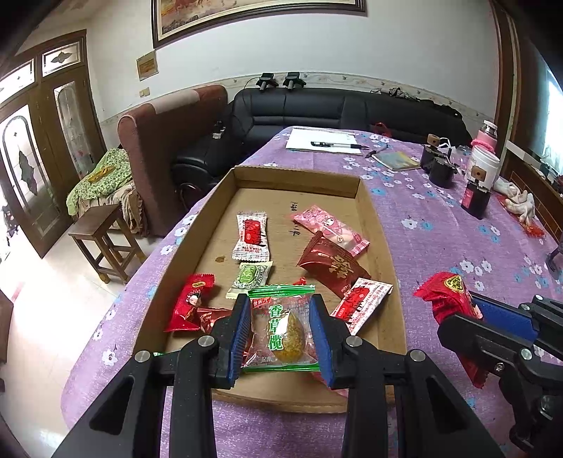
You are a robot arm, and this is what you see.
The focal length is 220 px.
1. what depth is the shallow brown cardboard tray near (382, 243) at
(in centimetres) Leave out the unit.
21
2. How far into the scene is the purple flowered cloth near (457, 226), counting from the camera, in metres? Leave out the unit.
0.27
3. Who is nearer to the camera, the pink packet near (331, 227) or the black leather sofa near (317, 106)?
pink packet
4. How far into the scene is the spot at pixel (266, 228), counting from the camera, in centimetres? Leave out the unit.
27
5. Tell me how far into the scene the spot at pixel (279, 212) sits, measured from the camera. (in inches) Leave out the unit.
12
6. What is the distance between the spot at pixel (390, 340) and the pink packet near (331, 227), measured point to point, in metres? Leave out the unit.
0.14
